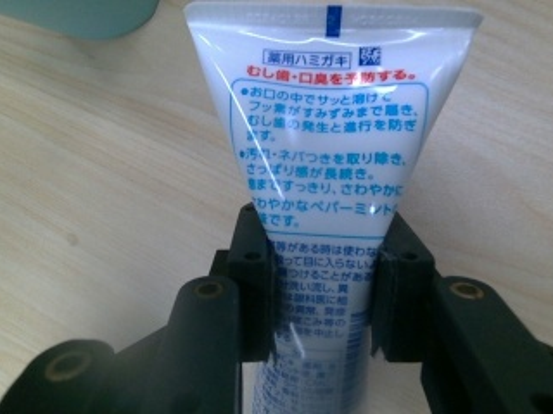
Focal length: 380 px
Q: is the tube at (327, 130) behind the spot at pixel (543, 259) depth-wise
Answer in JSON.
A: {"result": false}
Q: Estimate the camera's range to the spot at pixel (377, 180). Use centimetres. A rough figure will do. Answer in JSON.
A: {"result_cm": 8}
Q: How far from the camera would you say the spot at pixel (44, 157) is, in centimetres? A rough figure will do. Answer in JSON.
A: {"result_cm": 18}
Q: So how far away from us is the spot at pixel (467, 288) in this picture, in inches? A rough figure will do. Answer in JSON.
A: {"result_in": 3}
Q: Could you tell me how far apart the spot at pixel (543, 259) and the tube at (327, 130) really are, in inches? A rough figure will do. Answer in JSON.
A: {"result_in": 5}
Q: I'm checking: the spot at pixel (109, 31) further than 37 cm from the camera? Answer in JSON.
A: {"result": false}
